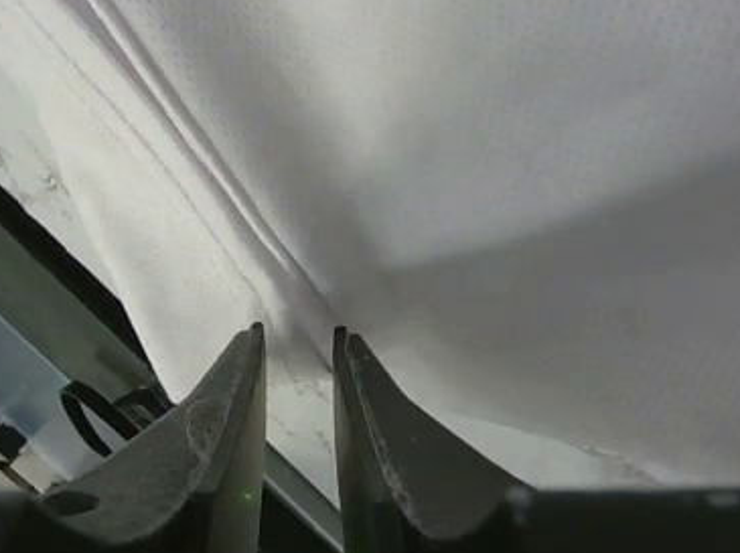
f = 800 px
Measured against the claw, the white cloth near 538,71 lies right.
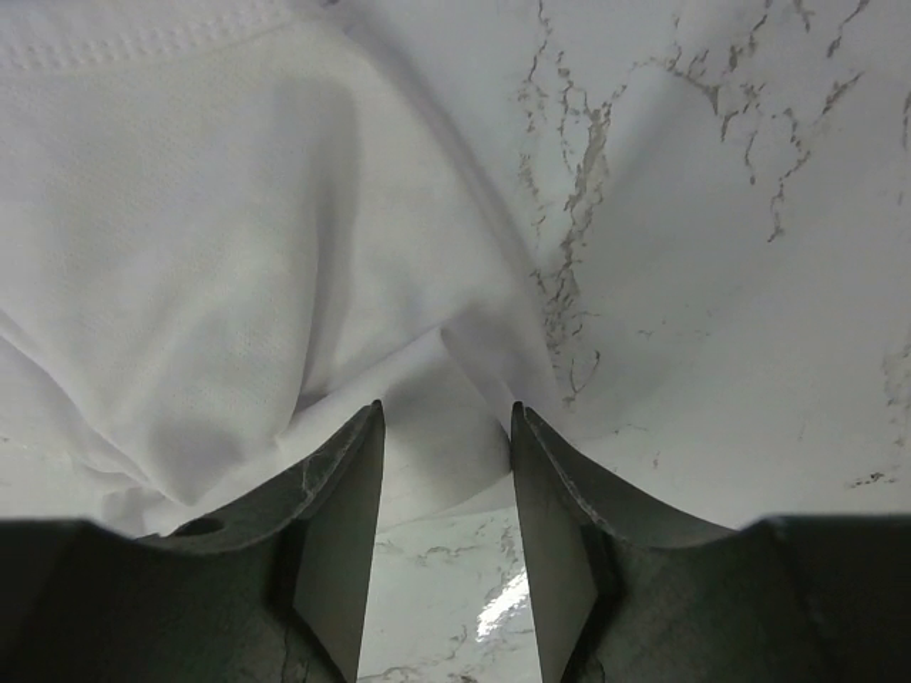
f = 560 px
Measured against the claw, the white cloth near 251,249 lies left.
